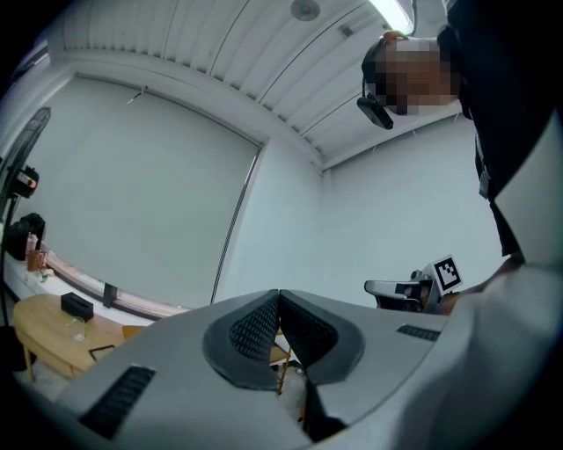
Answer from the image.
How far from the camera would you say the surface at (253, 255) is?
A. 1.11 metres
B. 2.18 metres
=> A.
How far from the camera would you say the surface at (258, 282) is?
A. 0.69 metres
B. 1.09 metres
C. 2.71 metres
D. 1.72 metres
=> B.
How far from the camera would you say the surface at (296, 242) is?
A. 0.72 metres
B. 5.53 metres
C. 1.42 metres
D. 2.81 metres
=> C.
How far from the camera would you say the surface at (332, 229) is?
A. 0.96 metres
B. 0.58 metres
C. 1.60 metres
=> C.
How far from the camera would you say the surface at (269, 179) is?
A. 1.35 metres
B. 0.88 metres
=> A.
How far from the camera would you say the surface at (268, 198) is?
A. 1.30 metres
B. 2.55 metres
=> A.
How far does the surface at (241, 230) lie from the point of view of this shot?
A. 0.18 metres
B. 0.59 metres
C. 0.33 metres
D. 1.08 metres
=> D.
